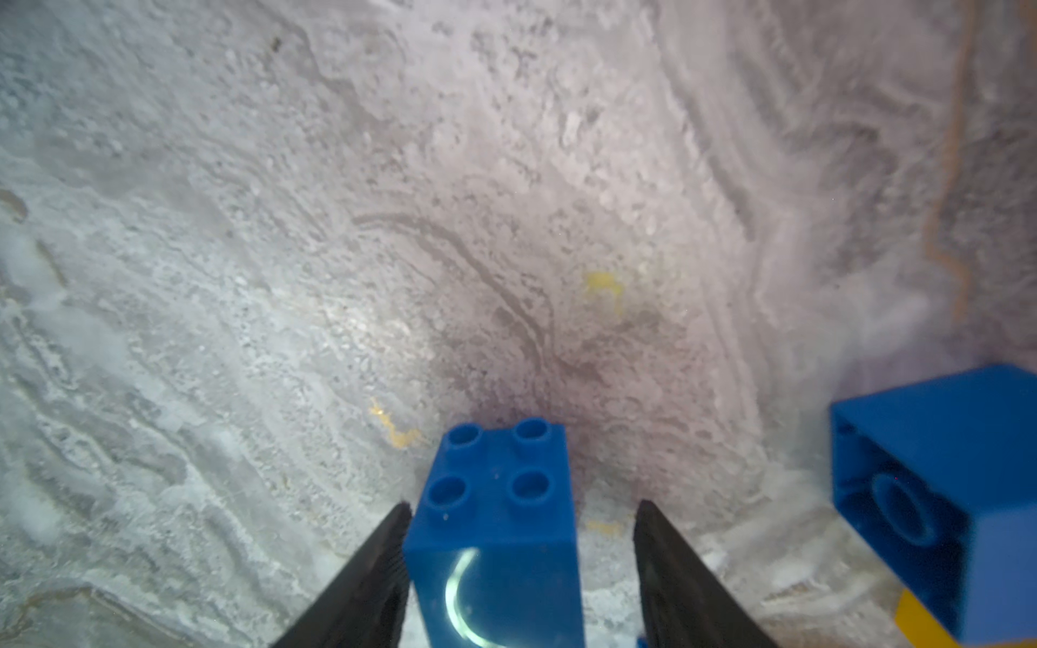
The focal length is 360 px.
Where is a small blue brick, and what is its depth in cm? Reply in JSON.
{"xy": [493, 539], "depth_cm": 6.4}
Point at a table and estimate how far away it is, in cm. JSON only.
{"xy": [281, 224], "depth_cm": 7.9}
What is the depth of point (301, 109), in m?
0.072
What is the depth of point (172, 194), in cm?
7.8
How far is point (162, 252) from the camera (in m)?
0.082
